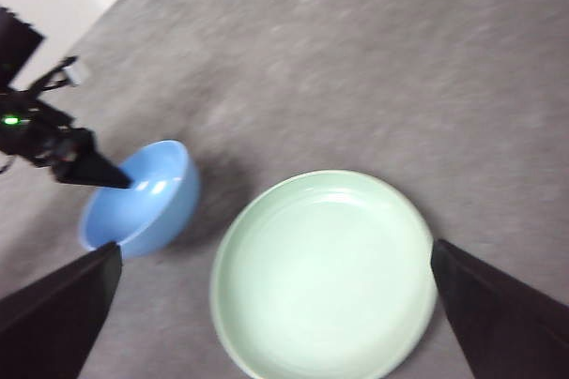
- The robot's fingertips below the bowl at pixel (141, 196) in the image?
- yes
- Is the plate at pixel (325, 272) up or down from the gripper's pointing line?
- down
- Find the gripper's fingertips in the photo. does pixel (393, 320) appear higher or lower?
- lower
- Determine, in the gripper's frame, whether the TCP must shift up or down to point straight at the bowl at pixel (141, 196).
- down
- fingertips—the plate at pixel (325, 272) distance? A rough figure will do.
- approx. 28 cm
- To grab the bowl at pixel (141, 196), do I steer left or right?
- left
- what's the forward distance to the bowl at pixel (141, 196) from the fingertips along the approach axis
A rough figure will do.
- approx. 33 cm
